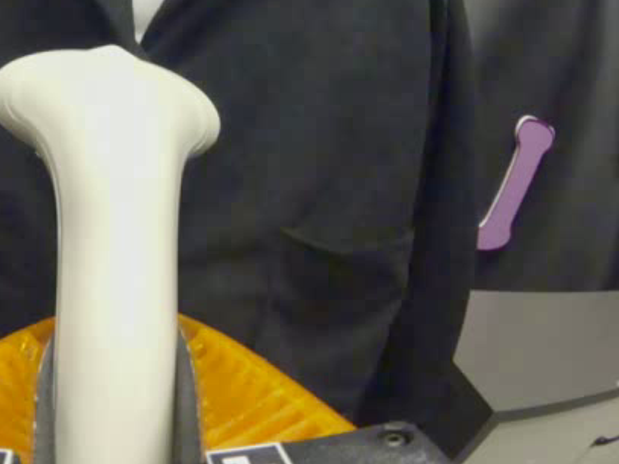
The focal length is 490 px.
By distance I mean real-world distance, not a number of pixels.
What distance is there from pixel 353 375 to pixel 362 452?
0.250m

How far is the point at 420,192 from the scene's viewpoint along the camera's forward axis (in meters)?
0.346

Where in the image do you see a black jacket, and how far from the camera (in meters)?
(324, 72), 0.287 meters

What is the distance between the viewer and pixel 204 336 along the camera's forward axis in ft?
0.436

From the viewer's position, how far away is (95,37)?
24.1cm

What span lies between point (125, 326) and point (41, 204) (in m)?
0.190

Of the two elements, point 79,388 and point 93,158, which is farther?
point 93,158

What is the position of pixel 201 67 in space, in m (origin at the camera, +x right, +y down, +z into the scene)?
(-0.061, -0.110, 0.267)

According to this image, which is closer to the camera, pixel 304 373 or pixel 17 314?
pixel 17 314

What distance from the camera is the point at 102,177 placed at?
0.122 m

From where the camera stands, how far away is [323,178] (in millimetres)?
293

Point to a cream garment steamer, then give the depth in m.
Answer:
(113, 285), 0.114 m

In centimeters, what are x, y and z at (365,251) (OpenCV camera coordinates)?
(3.6, 1.5, 30.8)

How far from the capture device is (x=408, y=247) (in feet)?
1.052

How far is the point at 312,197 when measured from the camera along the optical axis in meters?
0.292

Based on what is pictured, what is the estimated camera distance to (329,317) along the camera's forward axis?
1.012 ft

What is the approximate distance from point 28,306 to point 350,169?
0.721 feet

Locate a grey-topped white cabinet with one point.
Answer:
(583, 397)

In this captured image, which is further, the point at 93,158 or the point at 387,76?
the point at 387,76

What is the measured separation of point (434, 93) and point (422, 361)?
22.6 cm
